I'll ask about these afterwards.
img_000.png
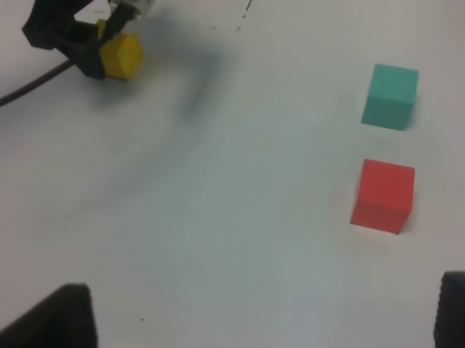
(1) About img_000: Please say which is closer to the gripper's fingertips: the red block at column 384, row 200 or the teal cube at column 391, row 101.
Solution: The red block.
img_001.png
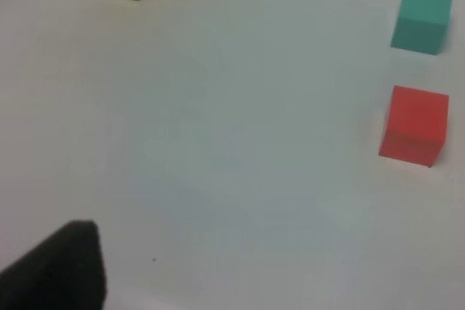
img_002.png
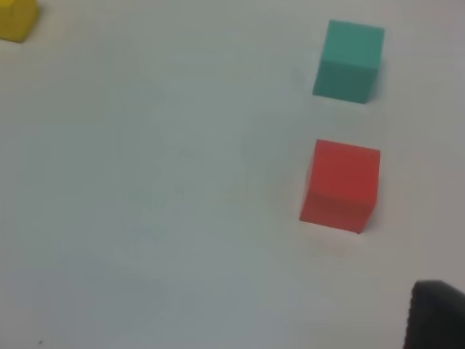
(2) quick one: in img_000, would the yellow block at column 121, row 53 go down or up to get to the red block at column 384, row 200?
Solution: Down.
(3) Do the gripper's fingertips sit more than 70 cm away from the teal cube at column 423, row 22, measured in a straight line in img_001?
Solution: No.
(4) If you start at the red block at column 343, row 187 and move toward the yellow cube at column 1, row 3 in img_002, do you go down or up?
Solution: Up.
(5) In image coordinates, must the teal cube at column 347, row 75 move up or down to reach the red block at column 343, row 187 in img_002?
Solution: Down.
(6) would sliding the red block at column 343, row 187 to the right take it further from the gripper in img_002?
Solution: Yes.
